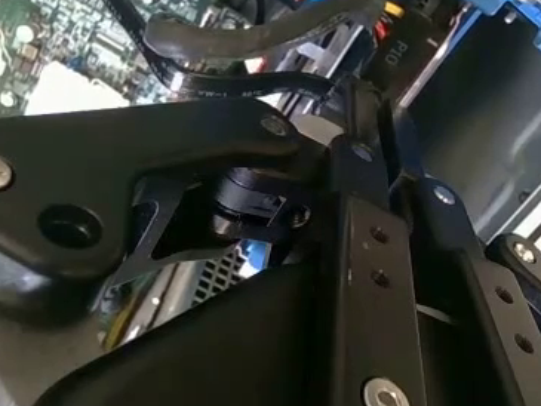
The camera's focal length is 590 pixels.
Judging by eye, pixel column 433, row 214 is 115 millimetres from the camera.
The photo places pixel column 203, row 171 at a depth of 100 millimetres.
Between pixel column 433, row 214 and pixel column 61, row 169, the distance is 69 millimetres.
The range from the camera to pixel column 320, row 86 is 151 millimetres.
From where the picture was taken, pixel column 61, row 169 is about 82 millimetres away.
